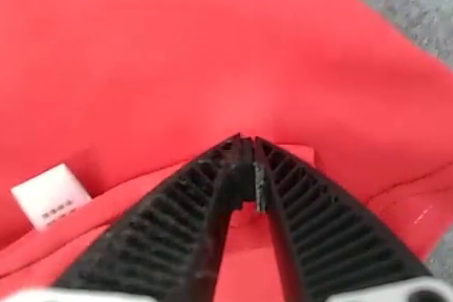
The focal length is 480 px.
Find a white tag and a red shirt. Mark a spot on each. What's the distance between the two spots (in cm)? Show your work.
White tag: pixel (51, 194), depth ≈ 14.9 cm
Red shirt: pixel (139, 23), depth ≈ 15.2 cm
Offset across the image ≈ 6.0 cm
Depth offset = 15.2 − 14.9 = 0.3 cm
Distance = √(offset across the image² + depth offset²) = √(6.0² + 0.3²) = 6.0 cm
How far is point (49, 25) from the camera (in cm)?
14.9
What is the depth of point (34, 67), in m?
0.15
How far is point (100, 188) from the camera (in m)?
0.16
